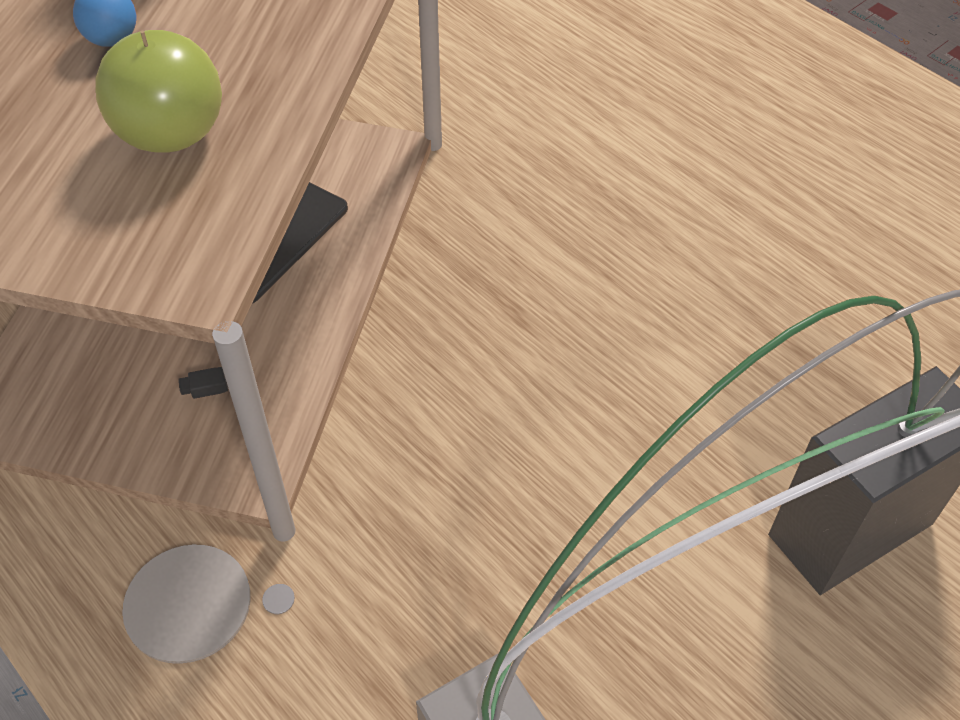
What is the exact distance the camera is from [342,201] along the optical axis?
1.017m

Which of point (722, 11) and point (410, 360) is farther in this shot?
point (722, 11)

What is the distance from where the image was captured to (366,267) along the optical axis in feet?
3.214

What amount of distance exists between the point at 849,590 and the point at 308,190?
1.899 feet

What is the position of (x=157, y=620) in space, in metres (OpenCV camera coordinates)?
(-0.229, 0.185, 0.790)

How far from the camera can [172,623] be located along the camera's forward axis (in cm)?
78.8

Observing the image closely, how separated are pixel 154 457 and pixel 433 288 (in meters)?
0.281

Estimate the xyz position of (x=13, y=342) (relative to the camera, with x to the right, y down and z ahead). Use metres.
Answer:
(-0.390, -0.015, 0.928)

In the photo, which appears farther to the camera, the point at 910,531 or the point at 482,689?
the point at 910,531

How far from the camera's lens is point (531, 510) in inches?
33.43

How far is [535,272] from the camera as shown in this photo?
0.995m

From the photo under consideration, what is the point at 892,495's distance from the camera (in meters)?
0.710

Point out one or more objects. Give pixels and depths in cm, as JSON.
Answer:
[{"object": "coaster", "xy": [186, 604], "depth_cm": 79.7}]

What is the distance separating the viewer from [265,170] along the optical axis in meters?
0.726

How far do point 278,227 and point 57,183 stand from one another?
152 millimetres

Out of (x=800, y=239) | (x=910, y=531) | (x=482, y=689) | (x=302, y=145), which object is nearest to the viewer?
(x=482, y=689)

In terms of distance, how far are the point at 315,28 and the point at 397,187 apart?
9.53 inches

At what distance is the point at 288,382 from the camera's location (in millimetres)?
904
